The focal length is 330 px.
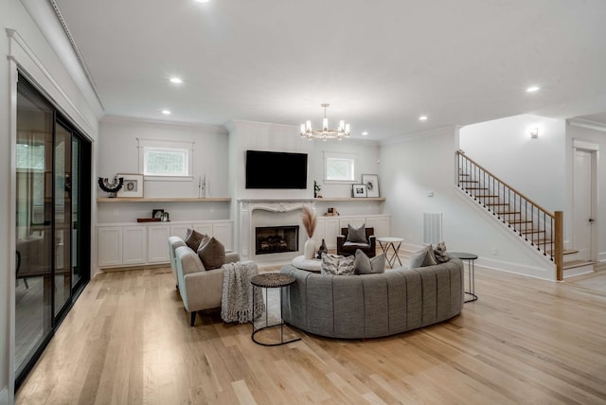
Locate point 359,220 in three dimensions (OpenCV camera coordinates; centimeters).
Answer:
(143, 47, 834)

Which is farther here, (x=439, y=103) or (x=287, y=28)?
(x=439, y=103)

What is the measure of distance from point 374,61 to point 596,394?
3.44 meters

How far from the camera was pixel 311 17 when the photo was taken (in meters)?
2.75

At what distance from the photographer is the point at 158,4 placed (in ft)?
8.48

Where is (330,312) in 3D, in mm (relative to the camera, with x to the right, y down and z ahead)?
(264, 1044, 3104)

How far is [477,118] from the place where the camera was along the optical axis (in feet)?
20.7

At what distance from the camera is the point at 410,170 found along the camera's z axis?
320 inches

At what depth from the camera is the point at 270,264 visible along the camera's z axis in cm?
673

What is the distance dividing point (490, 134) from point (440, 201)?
6.54ft

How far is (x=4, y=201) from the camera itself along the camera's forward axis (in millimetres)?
2090

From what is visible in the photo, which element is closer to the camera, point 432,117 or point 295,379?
point 295,379

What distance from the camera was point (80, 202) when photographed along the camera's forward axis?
5141 mm

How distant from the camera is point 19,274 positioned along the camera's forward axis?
8.32 feet

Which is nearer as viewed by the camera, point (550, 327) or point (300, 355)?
point (300, 355)

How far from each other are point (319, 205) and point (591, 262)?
5.67m

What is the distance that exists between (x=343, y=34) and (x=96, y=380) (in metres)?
3.54

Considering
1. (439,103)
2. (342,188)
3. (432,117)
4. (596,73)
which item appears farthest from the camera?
(342,188)

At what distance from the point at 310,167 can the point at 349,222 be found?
1870 mm

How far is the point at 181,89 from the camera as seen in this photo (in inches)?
182

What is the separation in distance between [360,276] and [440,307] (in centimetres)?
105

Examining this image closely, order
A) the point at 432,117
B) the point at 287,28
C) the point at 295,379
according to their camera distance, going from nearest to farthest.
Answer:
the point at 295,379
the point at 287,28
the point at 432,117

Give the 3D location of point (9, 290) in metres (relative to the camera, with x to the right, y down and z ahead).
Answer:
(-1.94, 0.59, 2.17)
